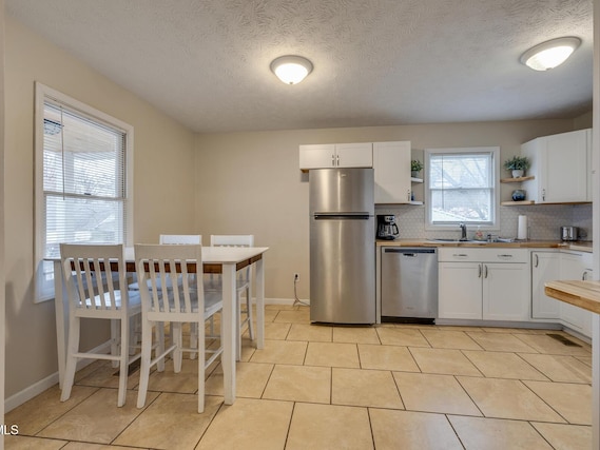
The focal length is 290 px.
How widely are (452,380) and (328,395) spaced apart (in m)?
0.95

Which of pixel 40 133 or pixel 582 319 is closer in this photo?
pixel 40 133

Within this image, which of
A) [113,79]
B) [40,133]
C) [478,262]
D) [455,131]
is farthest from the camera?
[455,131]

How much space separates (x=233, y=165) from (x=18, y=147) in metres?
2.51

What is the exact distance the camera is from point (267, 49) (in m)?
2.16

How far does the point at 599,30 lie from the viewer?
47.9 inches

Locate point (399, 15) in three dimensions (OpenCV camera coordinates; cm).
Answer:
(62, -132, 181)

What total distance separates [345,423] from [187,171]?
11.5ft

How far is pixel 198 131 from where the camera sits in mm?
4139

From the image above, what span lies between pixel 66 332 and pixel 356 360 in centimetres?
225

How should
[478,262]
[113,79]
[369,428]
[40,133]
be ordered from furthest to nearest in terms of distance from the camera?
[478,262] > [113,79] > [40,133] > [369,428]

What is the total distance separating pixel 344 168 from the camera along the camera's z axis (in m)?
3.27

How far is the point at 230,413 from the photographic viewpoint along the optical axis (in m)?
1.78

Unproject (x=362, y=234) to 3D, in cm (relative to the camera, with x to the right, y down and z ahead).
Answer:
(69, 11, 322)

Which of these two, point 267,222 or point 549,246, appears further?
point 267,222

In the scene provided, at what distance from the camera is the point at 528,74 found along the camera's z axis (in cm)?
253

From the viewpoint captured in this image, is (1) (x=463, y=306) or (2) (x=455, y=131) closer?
(1) (x=463, y=306)

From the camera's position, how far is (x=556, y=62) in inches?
84.5

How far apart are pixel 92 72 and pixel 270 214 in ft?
8.02

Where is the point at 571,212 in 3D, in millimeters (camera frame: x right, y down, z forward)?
(3323, -156, 3536)

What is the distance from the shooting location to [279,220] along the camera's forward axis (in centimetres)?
413

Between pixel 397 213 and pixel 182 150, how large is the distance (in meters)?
3.01

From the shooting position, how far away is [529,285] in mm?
3100
